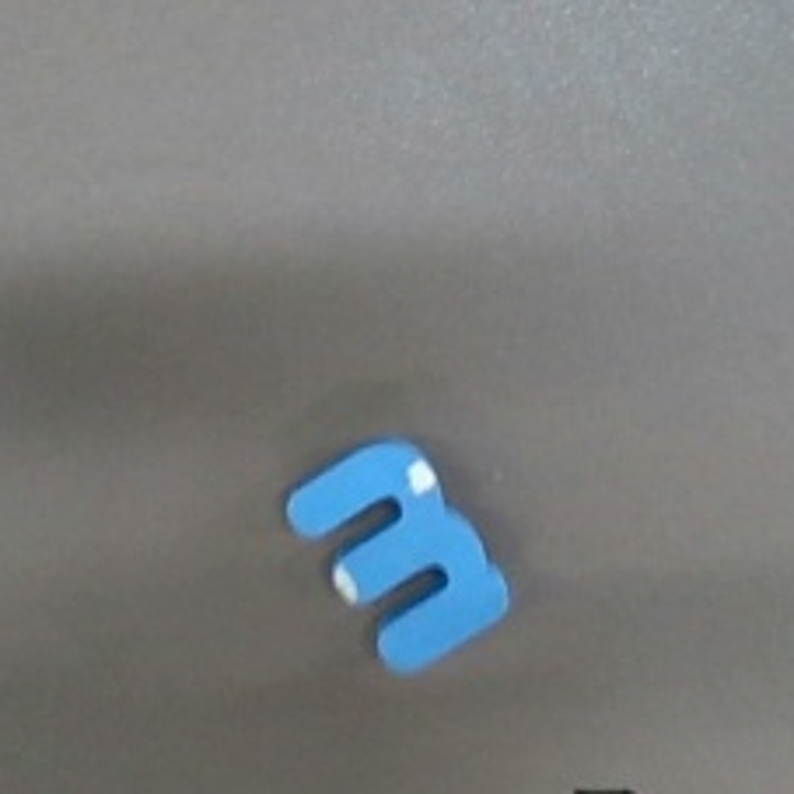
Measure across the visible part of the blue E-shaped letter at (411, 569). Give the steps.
Real span: about 3.7 cm
Opposite edges: (338, 461), (462, 644)
Span in the image = sqrt((462 - 338)^2 + (644 - 461)^2) = 221 px
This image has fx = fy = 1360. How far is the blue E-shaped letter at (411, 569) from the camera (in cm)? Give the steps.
Distance from the camera = focal length * real span / span in the image = 1360 * 3.7 / 221 = 22.8 cm
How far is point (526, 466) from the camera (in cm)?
22.7
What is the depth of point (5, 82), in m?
0.22
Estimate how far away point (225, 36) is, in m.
0.22
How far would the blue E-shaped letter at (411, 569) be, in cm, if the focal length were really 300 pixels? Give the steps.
Distance from the camera = focal length * real span / span in the image = 300 * 3.7 / 221 = 5.0 cm
